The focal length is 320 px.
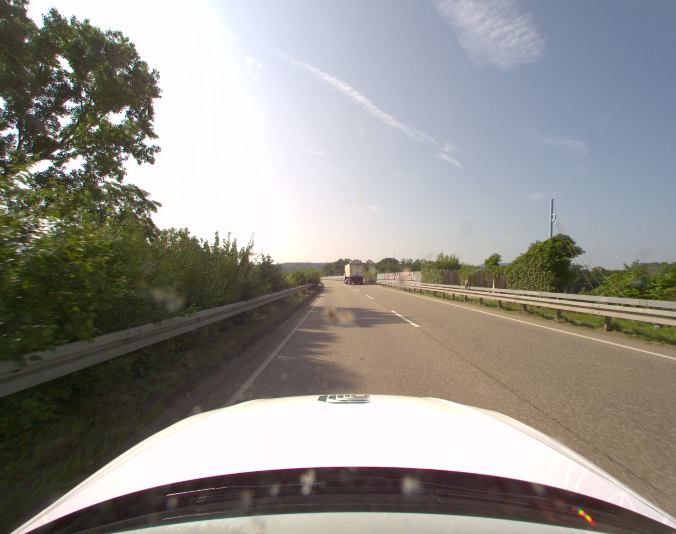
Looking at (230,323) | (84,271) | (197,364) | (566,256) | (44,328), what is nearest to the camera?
(44,328)

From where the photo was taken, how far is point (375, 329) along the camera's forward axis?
9217mm

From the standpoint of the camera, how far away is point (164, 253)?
17.6 feet

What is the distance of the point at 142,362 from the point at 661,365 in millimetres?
8120

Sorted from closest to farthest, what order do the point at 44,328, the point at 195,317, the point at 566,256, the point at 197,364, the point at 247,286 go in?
the point at 44,328
the point at 197,364
the point at 195,317
the point at 247,286
the point at 566,256

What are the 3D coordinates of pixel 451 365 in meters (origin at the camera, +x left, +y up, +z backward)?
(-1.95, -1.67, -5.39)

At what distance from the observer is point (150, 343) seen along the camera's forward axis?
4.39 m

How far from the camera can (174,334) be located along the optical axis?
503 centimetres

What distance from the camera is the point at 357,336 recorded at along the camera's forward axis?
8.08 m

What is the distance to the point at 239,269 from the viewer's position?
8.44m

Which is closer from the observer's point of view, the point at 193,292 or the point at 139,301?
the point at 139,301

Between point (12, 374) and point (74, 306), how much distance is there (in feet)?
2.20

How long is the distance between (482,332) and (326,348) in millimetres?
4515

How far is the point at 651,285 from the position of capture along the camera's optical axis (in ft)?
42.6

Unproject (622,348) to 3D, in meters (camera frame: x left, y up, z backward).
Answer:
(-5.80, -1.64, -6.41)

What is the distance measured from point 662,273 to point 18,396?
18.0 metres

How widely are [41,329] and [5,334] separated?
428 millimetres

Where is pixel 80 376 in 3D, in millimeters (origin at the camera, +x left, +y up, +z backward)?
(2872, -1207, -3520)

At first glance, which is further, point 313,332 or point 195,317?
point 313,332

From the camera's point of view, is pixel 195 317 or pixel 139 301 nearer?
pixel 139 301

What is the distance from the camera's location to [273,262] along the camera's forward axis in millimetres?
14358

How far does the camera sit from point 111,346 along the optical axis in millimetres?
3740

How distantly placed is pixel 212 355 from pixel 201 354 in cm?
26
